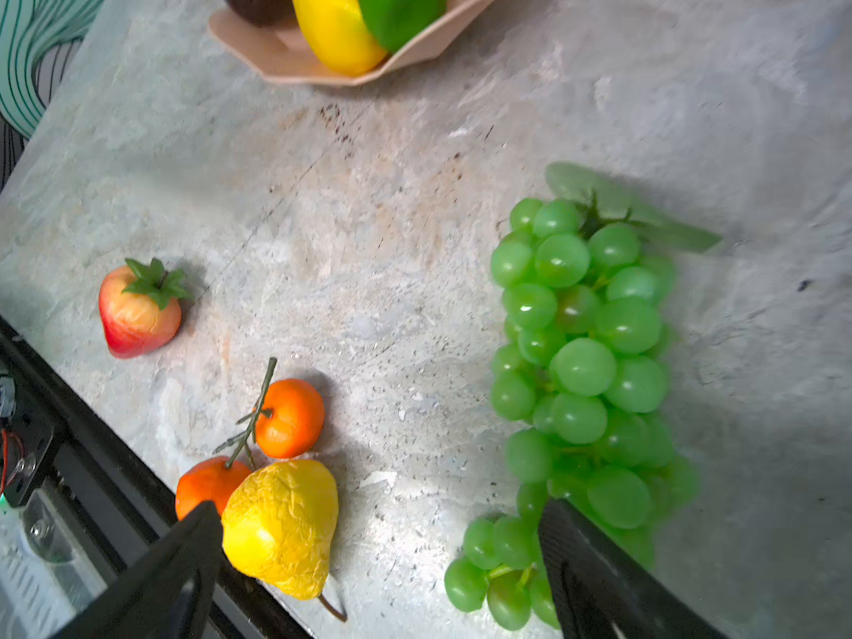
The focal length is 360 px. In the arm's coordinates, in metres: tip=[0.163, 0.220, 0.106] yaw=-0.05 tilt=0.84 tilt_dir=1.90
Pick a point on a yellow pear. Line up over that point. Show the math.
Yellow pear: at (283, 526)
Going straight down, the gripper lands at: (451, 477)
Offset right in the picture: about -0.065 m
Offset up in the picture: about -0.017 m
Picture right, in the arm's axes = (cos(yaw), sin(yaw)) = (cos(-0.05), sin(-0.05)) = (0.999, -0.050)
Picture up, in the arm's axes = (-sin(yaw), cos(yaw)) = (0.050, 0.999)
Move = offset right * picture right + offset up * picture up = -0.065 * (0.999, -0.050) + (-0.017) * (0.050, 0.999) = (-0.066, -0.014) m
Goal = tip + move = (0.163, 0.220) + (-0.066, -0.014) = (0.097, 0.206) m
Length of the move = sqrt((-0.066)^2 + (-0.014)^2) = 0.067 m
Lined up to begin with (within 0.02 m)? 0.067 >= 0.02, so no
